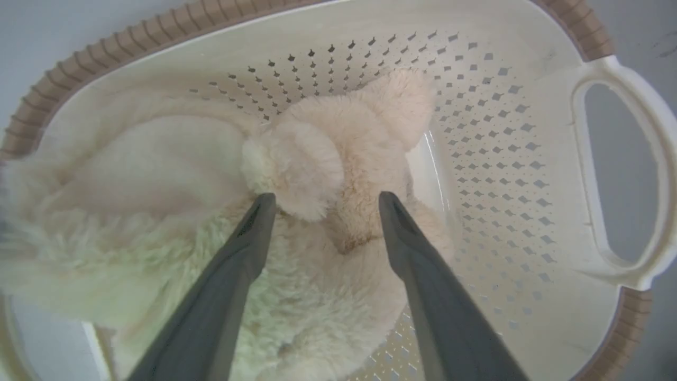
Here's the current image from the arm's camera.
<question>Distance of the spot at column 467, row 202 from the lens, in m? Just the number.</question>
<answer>0.230</answer>
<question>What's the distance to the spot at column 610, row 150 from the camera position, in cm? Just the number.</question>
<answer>28.6</answer>
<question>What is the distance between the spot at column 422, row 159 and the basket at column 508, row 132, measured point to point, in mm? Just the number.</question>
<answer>92</answer>
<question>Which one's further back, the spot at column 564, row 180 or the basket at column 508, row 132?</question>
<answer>basket at column 508, row 132</answer>
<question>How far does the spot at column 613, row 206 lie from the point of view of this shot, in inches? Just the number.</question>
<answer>11.5</answer>
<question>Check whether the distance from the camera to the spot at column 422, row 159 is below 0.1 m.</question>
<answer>nope</answer>
